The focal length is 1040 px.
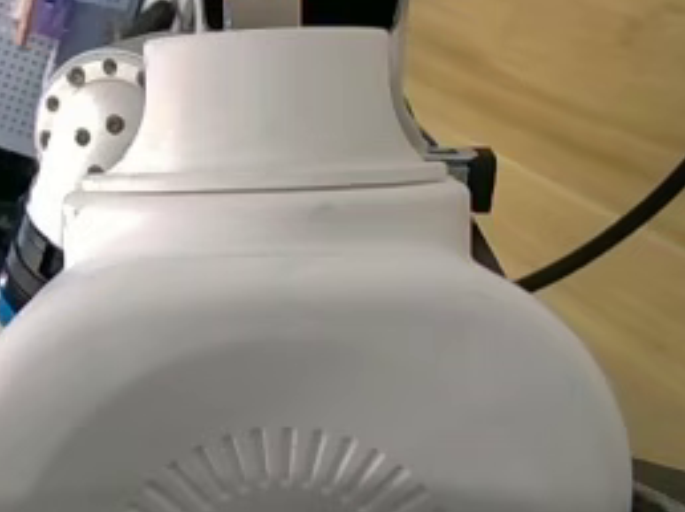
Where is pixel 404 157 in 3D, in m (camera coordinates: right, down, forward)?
(0.005, -0.008, 0.096)

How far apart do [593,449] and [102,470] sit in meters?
0.039

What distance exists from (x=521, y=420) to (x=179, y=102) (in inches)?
1.64

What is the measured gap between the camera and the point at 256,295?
0.264 ft

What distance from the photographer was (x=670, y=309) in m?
0.395

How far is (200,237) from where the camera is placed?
0.087 m

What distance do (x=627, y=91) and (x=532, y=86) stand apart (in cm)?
5.9

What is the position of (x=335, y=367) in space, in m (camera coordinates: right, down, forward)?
(-0.001, 0.009, 0.081)

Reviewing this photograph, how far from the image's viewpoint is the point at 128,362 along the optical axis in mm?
78

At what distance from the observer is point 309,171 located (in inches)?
3.61

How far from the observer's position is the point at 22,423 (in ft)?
0.255

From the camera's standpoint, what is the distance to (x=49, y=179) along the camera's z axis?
32.2cm

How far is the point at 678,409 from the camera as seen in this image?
1.236ft

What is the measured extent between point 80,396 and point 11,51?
148.5 cm

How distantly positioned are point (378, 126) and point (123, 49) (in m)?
0.247

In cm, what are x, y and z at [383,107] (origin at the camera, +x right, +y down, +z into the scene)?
(0.3, -1.3, 9.7)

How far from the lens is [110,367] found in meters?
0.078
